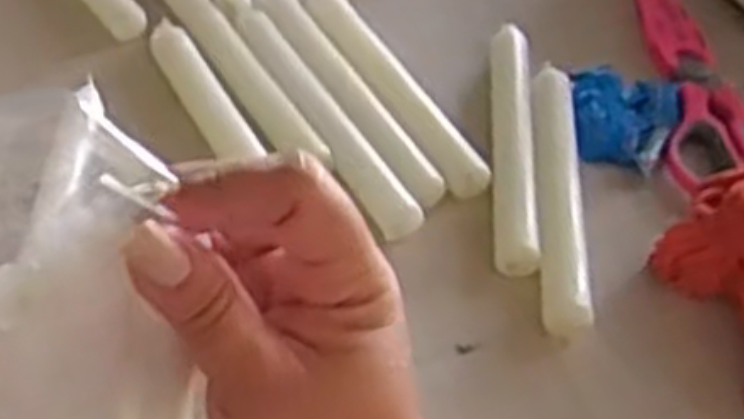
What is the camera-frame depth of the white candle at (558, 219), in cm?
63.4
